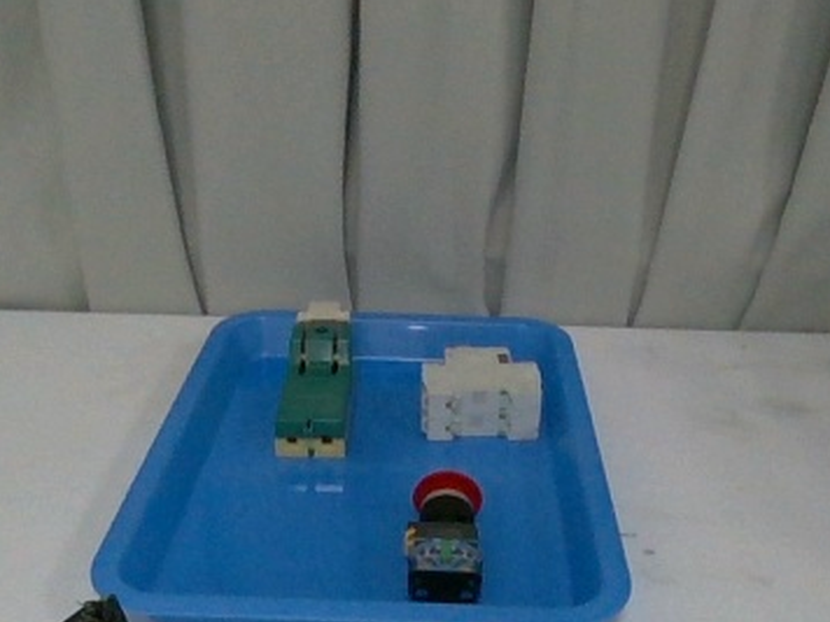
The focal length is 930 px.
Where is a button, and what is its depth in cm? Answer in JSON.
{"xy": [448, 532], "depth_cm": 47.6}
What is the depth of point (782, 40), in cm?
62.1
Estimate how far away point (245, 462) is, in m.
0.588
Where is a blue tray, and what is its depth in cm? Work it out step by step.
Location: (224, 543)
Opposite edges: (145, 459), (608, 485)
Size in the image = sqrt((608 - 145)**2 + (485 - 459)**2) = 464 px
Physical size ~ 26.4 cm
Depth = focal length * physical size / size in the image = 930 * 26.4 / 464 = 52.9 cm
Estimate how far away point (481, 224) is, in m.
0.696
